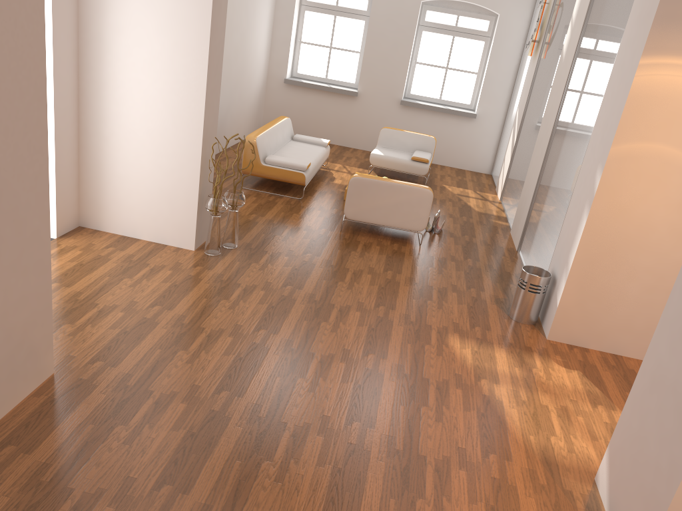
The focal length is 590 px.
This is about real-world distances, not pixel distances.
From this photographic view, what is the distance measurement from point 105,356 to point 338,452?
1578mm

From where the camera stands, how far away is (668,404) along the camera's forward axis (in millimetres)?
2695

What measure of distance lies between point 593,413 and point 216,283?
2972mm

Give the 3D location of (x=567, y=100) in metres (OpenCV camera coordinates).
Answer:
(2.30, -1.58, 6.01)

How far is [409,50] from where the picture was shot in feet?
33.1

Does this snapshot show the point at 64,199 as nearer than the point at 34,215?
No

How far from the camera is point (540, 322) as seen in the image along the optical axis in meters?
5.15

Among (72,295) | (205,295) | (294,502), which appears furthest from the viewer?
(205,295)

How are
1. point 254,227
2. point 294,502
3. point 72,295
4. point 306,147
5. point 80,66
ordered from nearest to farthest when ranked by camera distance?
point 294,502 → point 72,295 → point 80,66 → point 254,227 → point 306,147

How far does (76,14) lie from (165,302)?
2472 mm

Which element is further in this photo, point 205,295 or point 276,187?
point 276,187

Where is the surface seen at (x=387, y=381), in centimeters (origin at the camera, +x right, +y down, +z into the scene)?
(31, 84, 391)

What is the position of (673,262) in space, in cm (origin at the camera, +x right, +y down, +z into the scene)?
(252, 5, 448)

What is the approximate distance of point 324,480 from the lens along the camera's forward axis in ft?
9.81

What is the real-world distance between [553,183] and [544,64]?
2606 millimetres

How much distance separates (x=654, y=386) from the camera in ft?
9.39

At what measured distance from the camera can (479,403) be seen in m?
3.85

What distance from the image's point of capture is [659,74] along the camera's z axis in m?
4.05

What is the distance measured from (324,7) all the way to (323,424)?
8790 mm

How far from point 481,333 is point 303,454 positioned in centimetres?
215

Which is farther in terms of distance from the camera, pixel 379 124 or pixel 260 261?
pixel 379 124

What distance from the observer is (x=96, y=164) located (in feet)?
17.2

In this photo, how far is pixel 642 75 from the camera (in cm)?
407
